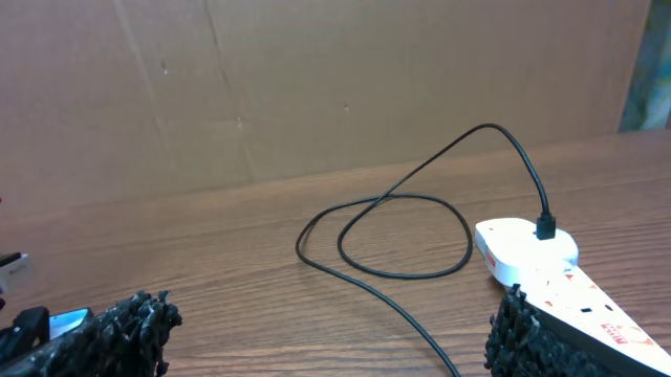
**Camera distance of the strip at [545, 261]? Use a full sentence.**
The range from the camera to the strip at [545, 261] is 28.0 cm.

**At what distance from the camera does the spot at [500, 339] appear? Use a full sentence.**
The range from the camera to the spot at [500, 339] is 9.2 cm.

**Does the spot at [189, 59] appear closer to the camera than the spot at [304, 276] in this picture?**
No.

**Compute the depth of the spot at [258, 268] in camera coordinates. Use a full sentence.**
The distance from the camera to the spot at [258, 268] is 41.0 cm.

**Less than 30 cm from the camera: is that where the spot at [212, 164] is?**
No.

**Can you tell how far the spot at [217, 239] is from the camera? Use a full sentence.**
The spot at [217, 239] sits 48.5 cm from the camera.

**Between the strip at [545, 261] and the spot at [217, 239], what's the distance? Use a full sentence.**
Going straight from the strip at [545, 261] to the spot at [217, 239] covers 39.8 cm.

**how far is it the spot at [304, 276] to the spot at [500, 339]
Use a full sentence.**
The spot at [500, 339] lies at a distance from the spot at [304, 276] of about 30.6 cm.

